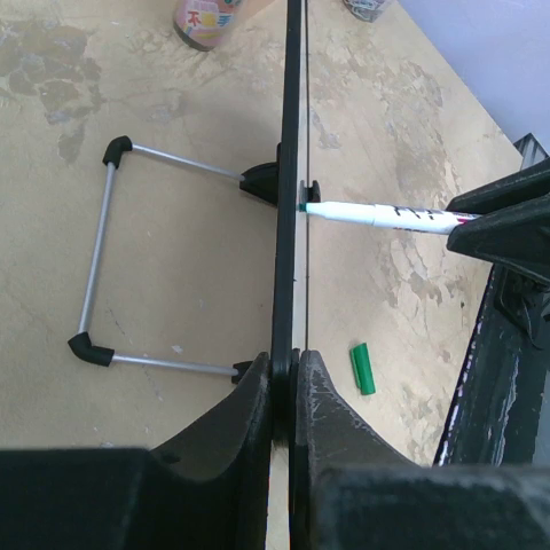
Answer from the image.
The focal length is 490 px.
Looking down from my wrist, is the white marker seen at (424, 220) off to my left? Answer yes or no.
no
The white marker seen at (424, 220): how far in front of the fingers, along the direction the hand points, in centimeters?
8.1 cm
